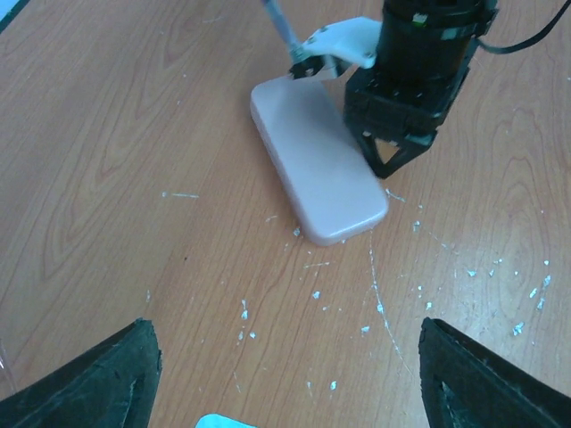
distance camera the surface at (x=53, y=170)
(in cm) Its depth is about 32.1 cm.
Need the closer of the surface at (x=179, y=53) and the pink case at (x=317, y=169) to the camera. The pink case at (x=317, y=169) is nearer.
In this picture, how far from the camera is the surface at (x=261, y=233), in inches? It's 11.9 in away.
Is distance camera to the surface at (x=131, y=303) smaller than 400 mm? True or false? True.
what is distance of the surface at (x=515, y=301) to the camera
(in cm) It's roughly 28.5 cm from the lens.
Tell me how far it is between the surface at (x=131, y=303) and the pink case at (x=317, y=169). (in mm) It's about 188 mm.
